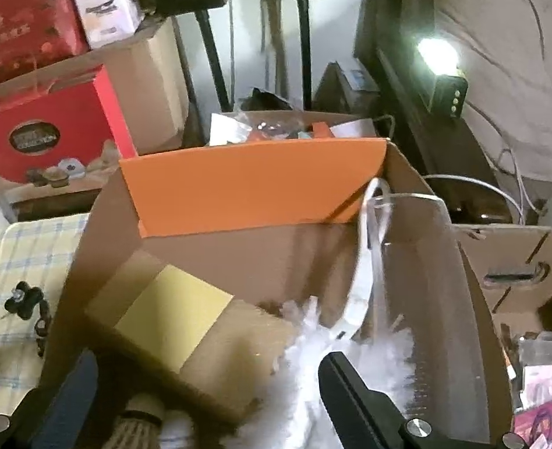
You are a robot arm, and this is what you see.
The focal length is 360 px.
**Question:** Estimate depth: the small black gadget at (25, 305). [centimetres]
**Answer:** Its depth is about 27.6 centimetres.

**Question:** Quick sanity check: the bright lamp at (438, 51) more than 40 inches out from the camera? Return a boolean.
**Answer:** False

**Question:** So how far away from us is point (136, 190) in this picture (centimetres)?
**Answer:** Somewhere near 29.8 centimetres.

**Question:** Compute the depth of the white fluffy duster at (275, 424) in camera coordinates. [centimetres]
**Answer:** 16.5 centimetres.

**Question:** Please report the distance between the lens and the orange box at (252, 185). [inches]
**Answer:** The depth is 12.2 inches.

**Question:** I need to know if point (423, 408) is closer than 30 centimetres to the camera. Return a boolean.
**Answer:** True

